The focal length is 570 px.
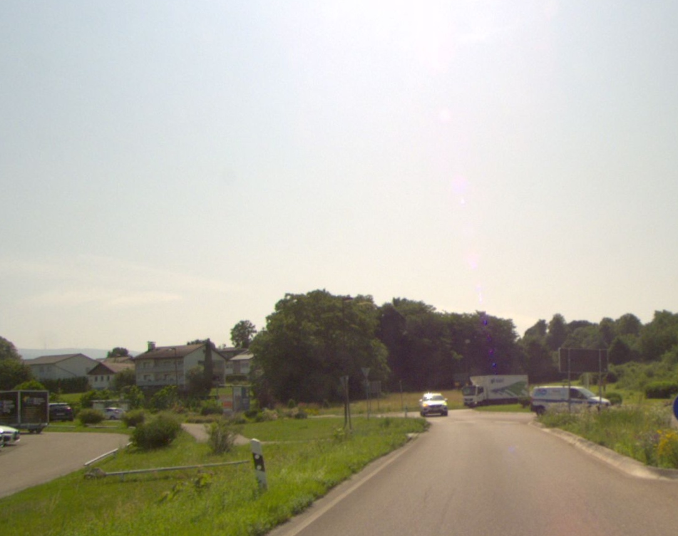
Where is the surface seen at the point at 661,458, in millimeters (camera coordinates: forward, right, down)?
(9497, 6189, 3542)

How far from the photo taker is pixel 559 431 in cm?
1879

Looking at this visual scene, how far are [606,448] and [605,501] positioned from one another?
17.8 feet

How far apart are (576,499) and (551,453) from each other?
7.04m

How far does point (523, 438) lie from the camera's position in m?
19.1

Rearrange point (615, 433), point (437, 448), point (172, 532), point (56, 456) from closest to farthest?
point (172, 532), point (615, 433), point (437, 448), point (56, 456)

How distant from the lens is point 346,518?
25.0 ft

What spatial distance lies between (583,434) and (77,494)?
14470 mm

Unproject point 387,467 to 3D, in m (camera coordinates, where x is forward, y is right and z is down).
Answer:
(13.04, 1.10, 4.61)

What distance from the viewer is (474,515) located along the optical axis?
6910 mm

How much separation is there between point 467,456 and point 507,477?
3568 millimetres

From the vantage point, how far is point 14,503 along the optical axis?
17.0 meters

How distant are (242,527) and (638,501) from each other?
5368mm

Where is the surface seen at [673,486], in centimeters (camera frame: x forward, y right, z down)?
(733, 505, 321)

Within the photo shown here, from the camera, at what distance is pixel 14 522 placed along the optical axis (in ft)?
47.8

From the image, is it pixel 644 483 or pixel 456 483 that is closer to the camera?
pixel 644 483

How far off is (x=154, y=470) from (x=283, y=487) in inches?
527

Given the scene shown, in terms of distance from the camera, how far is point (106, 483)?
18.6 meters

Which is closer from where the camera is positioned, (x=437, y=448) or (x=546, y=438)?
(x=437, y=448)

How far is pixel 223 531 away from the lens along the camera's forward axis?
664 centimetres

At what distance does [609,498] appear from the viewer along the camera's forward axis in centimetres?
744

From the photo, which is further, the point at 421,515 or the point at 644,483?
the point at 644,483

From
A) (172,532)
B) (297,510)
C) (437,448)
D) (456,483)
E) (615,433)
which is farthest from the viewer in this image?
(437,448)
